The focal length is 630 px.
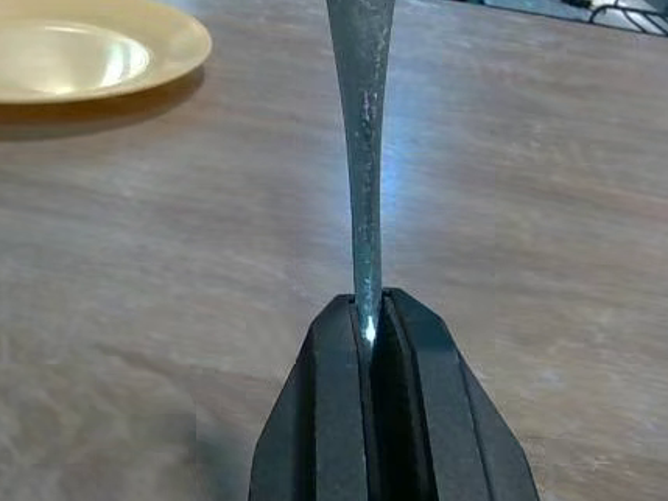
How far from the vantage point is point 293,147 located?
0.314m

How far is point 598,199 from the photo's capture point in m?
0.322

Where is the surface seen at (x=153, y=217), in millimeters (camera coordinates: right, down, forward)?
(-71, -13, 242)

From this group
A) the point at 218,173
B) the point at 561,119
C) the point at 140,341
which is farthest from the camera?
the point at 561,119

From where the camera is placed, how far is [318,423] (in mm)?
73

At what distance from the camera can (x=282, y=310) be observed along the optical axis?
0.710 ft

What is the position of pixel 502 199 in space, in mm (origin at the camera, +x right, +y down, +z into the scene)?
(78, -24, 300)

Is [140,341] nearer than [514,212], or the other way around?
[140,341]

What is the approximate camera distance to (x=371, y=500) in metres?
0.067

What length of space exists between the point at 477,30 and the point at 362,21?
49.0cm

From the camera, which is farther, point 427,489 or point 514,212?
point 514,212

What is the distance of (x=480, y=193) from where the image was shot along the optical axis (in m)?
0.301

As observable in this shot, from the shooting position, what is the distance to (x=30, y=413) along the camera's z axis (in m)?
0.166

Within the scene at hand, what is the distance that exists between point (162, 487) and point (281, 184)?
0.504ft

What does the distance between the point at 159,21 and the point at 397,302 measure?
38.5cm

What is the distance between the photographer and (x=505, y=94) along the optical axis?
42.6 cm

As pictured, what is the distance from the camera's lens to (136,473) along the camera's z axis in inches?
6.27

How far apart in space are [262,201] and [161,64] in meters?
0.141

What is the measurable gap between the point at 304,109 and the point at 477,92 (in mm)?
131

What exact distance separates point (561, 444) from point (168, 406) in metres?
0.113

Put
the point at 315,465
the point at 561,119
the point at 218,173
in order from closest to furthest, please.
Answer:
1. the point at 315,465
2. the point at 218,173
3. the point at 561,119

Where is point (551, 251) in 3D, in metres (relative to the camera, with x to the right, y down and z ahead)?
(0.092, 0.000, 0.273)

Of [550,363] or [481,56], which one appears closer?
[550,363]
